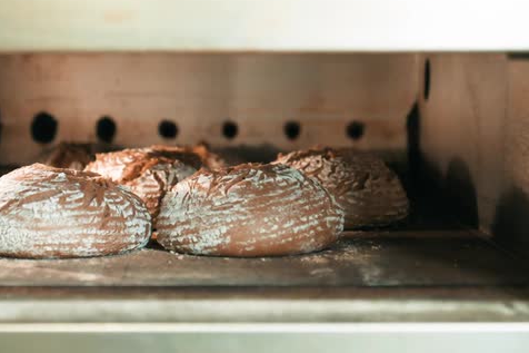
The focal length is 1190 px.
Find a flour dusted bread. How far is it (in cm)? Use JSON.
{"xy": [249, 213], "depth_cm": 140.5}
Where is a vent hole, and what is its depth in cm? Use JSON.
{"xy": [427, 79], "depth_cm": 176.2}
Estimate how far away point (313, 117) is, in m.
1.804
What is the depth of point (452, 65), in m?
1.650
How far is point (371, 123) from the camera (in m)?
1.801
